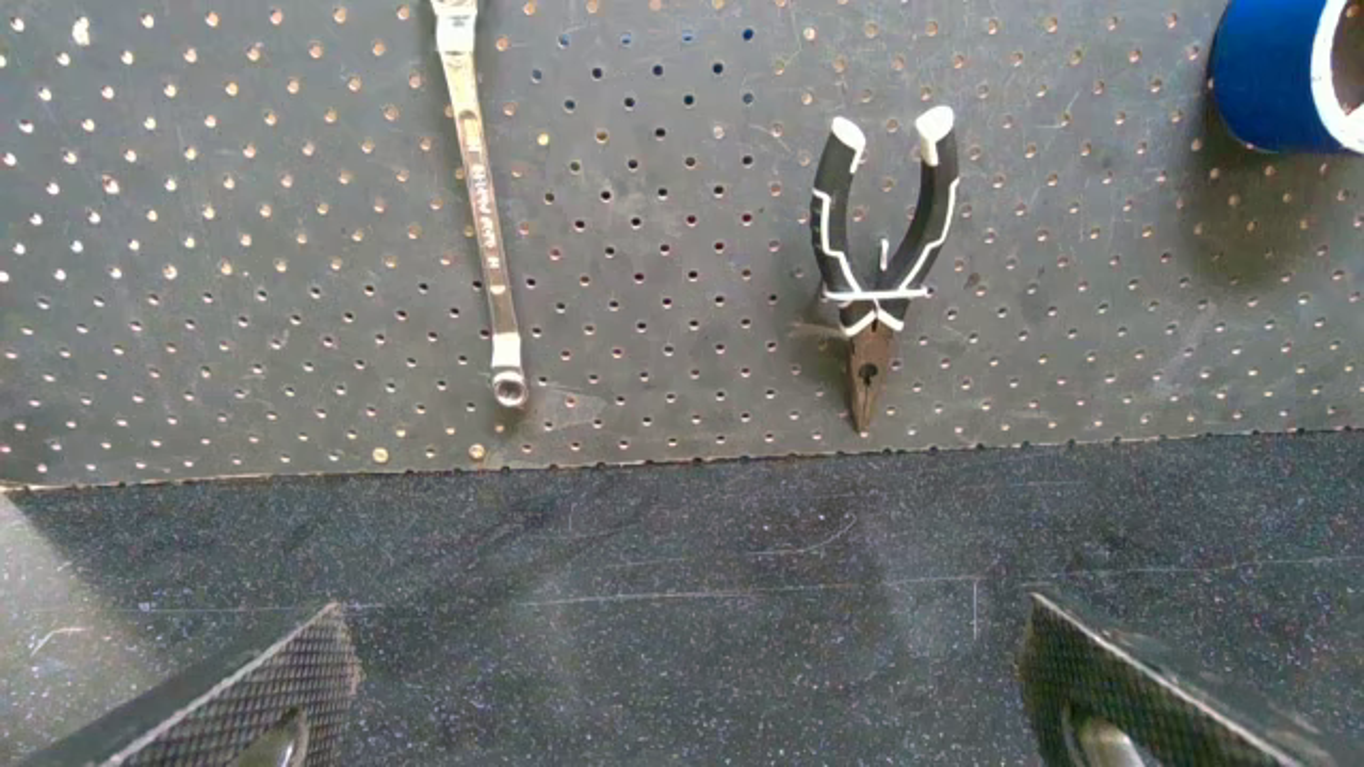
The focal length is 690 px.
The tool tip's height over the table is 15.1cm.
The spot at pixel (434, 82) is 19.3cm above the table.
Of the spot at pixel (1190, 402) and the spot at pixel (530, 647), the spot at pixel (1190, 402) is higher.
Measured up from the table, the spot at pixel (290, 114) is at 18.3cm.
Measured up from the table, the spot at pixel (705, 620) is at 0.0cm.
